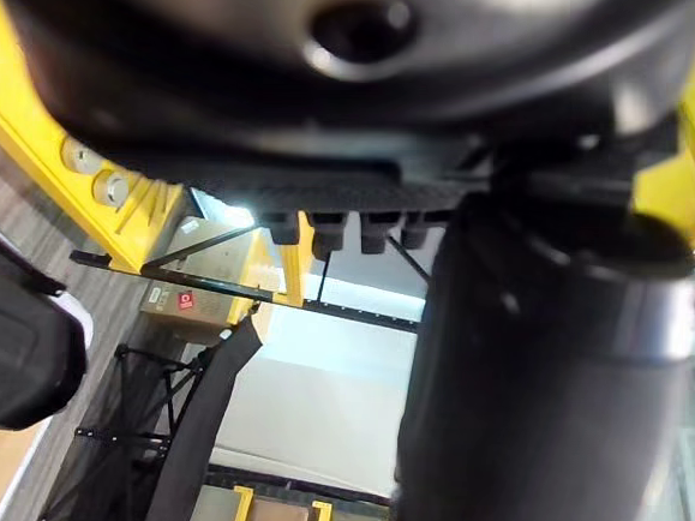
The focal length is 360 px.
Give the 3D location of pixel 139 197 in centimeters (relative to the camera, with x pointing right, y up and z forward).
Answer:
(-63.3, 18.8, 116.0)

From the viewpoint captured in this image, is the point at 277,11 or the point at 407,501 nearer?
the point at 277,11

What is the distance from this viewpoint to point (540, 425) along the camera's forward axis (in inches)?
1.81

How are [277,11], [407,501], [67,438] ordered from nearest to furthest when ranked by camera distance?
[277,11] < [407,501] < [67,438]

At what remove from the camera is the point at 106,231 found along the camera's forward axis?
1047mm

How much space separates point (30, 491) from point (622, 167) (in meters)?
1.80

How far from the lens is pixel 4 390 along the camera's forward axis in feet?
1.18

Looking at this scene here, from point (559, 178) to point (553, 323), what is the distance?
20 mm

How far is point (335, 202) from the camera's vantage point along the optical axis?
7.4 centimetres

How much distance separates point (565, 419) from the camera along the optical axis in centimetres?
4.5

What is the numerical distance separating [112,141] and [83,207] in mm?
1104

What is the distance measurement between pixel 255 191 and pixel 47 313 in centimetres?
45.7

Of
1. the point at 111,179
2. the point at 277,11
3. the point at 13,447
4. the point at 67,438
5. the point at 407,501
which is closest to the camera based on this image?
the point at 277,11

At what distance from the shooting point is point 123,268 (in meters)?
1.24

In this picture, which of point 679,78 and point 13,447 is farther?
point 13,447

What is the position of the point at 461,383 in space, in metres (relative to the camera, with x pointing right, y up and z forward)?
(0.017, -0.018, 0.051)

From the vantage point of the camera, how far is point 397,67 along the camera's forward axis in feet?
0.15

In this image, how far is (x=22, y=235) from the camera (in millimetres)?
1057

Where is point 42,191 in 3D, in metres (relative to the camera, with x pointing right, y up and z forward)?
(-0.880, 0.197, 1.102)

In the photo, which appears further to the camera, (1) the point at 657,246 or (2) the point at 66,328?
(2) the point at 66,328

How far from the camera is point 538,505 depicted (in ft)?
0.15

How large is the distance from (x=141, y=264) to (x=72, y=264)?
0.24m

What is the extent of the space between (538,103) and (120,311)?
1.85m
